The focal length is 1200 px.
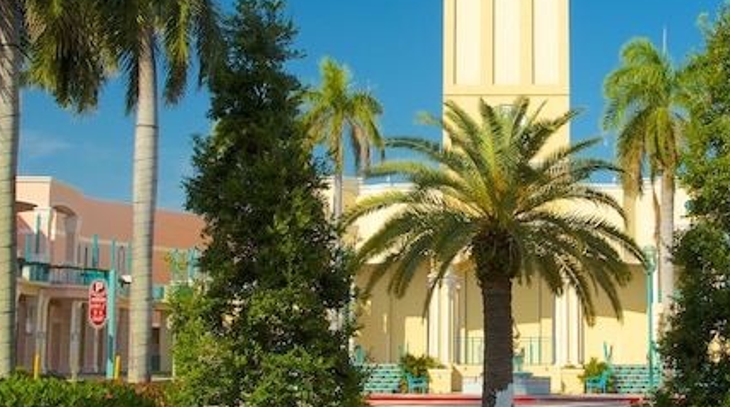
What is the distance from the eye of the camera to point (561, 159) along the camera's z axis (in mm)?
24476

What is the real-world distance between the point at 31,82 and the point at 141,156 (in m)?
3.51

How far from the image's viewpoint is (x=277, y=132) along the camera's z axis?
20304 millimetres

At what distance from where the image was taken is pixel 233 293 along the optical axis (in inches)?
794

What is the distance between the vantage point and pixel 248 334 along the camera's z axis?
65.2 feet

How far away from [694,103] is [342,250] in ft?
22.3

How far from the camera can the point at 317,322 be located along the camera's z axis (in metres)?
19.8

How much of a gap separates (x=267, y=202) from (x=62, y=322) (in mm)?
45623

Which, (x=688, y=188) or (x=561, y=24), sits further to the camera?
(x=561, y=24)

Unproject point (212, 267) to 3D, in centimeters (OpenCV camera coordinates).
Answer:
(-247, 105, 1998)

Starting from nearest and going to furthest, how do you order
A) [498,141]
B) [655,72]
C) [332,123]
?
[498,141] < [655,72] < [332,123]

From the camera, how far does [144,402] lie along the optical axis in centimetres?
1476

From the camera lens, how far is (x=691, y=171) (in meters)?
20.7

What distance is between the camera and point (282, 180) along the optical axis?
20038 millimetres

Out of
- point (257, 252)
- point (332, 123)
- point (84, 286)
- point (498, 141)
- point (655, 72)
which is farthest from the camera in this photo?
point (84, 286)

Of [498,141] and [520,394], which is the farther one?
[520,394]

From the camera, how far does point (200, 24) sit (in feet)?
83.0

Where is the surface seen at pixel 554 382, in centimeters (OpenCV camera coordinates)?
(742, 698, 4624)

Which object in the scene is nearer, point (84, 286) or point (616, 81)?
point (616, 81)

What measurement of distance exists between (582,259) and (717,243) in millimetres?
4355

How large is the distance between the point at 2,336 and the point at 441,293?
98.0ft

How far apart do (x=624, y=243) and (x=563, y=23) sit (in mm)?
25796

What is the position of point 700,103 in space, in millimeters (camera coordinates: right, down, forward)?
(6002, -1794, 20997)
